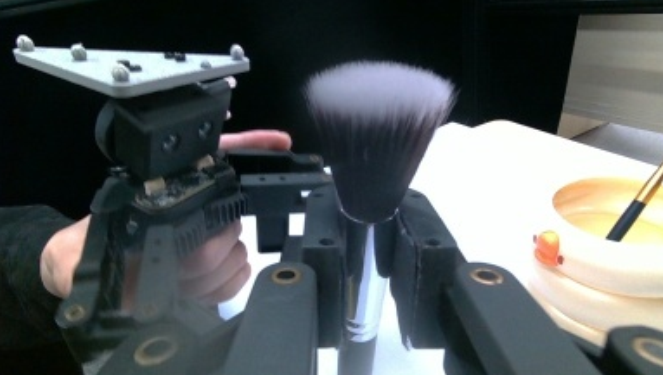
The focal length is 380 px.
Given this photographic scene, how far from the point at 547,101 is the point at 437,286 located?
1457 millimetres

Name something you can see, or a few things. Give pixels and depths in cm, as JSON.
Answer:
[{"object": "makeup brush", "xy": [378, 140], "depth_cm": 7.6}]

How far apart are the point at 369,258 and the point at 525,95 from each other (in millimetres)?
1494

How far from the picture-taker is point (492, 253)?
1.172 feet

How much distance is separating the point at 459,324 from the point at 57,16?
1244 mm

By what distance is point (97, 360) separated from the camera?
0.375 ft

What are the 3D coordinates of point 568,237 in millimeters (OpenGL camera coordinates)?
(141, -30, -222)

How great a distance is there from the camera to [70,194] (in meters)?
1.088

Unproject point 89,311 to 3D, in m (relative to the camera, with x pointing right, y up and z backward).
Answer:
(-0.077, -0.040, -0.117)

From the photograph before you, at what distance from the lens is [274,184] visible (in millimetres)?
188

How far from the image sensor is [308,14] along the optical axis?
1.236m

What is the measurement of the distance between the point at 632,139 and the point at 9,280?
7.366 ft

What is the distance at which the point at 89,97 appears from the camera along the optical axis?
3.371 feet

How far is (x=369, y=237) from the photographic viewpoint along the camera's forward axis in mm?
91

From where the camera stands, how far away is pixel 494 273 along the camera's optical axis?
0.074 metres

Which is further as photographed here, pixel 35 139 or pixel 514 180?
pixel 35 139

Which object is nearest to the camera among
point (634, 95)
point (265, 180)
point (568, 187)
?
point (265, 180)

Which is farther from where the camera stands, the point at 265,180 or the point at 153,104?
the point at 265,180
